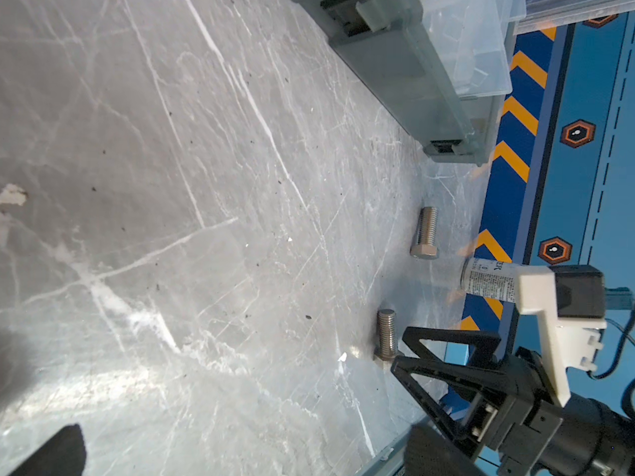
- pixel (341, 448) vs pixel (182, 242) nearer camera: Pixel (182, 242).
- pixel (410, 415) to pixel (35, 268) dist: 494 mm.
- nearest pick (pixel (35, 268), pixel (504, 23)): Pixel (35, 268).
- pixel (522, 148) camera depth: 745 mm.
